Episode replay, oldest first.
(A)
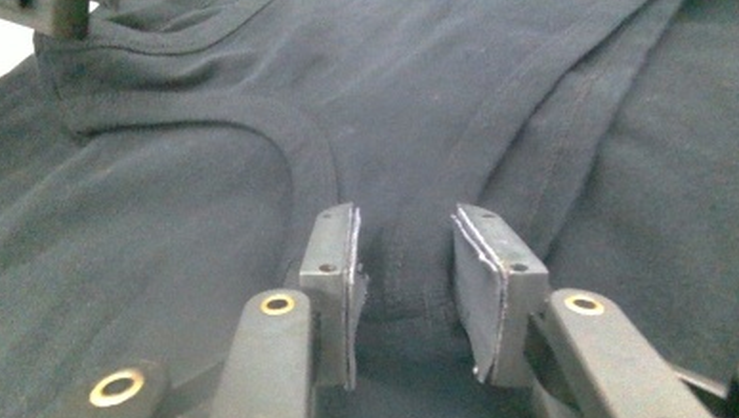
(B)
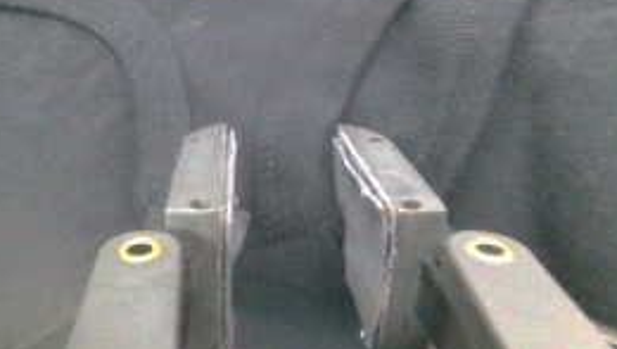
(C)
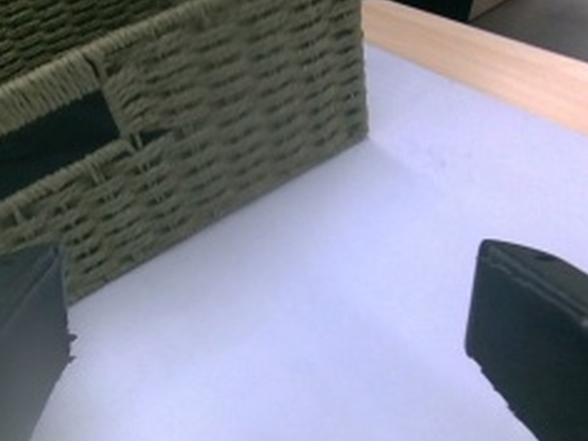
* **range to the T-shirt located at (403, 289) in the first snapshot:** 10.4 centimeters
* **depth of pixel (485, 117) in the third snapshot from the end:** 14.8 centimeters
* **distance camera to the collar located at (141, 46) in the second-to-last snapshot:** 14.9 centimeters
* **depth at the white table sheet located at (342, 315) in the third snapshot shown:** 26.0 centimeters
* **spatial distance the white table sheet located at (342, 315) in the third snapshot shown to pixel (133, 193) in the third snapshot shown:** 11.9 centimeters
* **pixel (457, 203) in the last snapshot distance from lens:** 30.5 centimeters
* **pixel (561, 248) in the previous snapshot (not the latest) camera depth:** 10.0 centimeters
